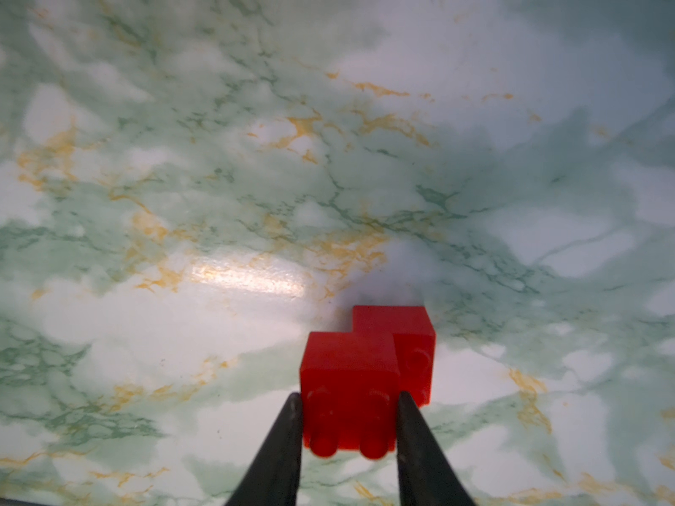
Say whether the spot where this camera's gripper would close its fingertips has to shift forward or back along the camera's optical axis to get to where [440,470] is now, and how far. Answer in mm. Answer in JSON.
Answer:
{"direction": "back", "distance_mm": 31}

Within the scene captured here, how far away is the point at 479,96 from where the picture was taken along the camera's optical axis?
99 mm

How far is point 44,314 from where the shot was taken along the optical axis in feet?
0.435

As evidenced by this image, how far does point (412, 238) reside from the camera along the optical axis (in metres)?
0.114

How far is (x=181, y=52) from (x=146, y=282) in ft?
0.287

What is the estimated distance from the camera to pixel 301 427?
0.278ft

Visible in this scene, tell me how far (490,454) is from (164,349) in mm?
169

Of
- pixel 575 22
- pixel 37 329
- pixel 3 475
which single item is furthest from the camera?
pixel 3 475

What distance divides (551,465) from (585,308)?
0.084 meters

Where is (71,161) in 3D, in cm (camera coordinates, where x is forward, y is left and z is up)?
(11.2, 10.5, 3.4)

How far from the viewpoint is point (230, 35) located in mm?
97

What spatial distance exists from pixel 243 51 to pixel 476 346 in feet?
0.477

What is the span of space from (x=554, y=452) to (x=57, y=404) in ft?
0.833

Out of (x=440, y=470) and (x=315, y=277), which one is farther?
(x=315, y=277)

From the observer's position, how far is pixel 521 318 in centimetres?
12.2

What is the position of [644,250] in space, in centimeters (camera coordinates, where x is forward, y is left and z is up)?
(11.2, -12.3, 0.1)

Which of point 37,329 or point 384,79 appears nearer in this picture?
point 384,79

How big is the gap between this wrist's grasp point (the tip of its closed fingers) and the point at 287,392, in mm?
53

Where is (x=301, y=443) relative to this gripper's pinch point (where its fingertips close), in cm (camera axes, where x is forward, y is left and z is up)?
(-0.8, 1.3, -0.5)

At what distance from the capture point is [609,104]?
0.098 metres

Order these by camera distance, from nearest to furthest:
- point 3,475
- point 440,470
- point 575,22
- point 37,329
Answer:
point 440,470, point 575,22, point 37,329, point 3,475

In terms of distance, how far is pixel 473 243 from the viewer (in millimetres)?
114

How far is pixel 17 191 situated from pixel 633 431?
295 mm

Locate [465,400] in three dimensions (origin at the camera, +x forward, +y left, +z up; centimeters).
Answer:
(13.6, -6.1, -6.6)

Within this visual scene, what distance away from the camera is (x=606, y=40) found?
0.092 metres

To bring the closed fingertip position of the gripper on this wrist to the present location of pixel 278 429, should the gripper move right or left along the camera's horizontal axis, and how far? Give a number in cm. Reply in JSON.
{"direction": "left", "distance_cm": 1.7}
